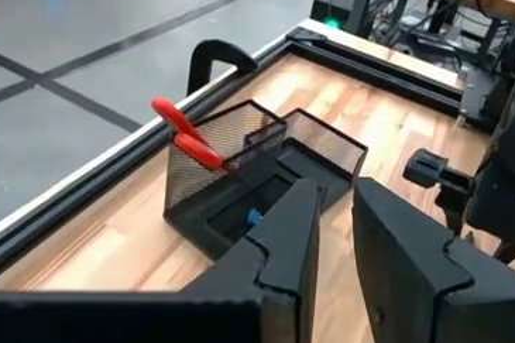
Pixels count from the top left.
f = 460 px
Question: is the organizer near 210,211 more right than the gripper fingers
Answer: nope

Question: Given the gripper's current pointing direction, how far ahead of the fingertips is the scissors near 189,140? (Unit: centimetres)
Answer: approx. 21.3cm

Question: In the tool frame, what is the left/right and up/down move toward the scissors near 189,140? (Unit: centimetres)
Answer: left: 9.2cm / down: 7.1cm

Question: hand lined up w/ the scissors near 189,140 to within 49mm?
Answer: nope

